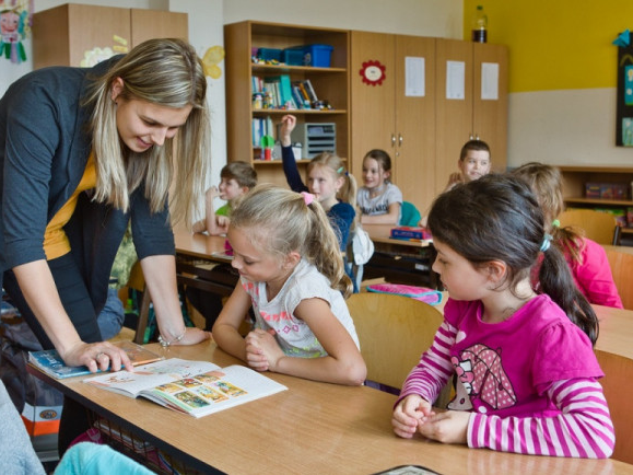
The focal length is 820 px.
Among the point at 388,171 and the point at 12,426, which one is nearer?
the point at 12,426

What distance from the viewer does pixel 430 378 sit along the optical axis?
159 centimetres

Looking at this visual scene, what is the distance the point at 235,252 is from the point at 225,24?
181 inches

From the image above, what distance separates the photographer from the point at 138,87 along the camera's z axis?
166 centimetres

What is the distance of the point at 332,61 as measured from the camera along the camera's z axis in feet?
21.9

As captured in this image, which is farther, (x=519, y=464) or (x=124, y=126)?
(x=124, y=126)

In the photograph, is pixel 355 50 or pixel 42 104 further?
pixel 355 50

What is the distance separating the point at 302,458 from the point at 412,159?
601 cm

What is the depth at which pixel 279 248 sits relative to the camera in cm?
191

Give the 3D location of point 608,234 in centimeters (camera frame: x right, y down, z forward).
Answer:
(162, -2, 458)

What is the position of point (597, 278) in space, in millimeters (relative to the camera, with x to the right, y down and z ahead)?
(917, 134, 2698)

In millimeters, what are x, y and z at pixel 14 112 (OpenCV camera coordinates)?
(-621, -257, 1677)

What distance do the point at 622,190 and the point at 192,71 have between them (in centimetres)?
587

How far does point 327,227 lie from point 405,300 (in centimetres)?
26

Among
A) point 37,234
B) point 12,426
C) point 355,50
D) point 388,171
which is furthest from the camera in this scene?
point 355,50

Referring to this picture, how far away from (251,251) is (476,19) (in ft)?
21.8

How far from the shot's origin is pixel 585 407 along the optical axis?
1285 millimetres

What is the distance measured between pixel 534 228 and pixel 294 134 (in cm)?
511

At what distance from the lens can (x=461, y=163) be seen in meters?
5.21

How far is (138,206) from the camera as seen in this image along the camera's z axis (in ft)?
6.59

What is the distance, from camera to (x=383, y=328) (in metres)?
2.08

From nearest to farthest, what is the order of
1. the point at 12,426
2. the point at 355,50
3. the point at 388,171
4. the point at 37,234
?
the point at 12,426 → the point at 37,234 → the point at 388,171 → the point at 355,50

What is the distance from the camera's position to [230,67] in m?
6.10
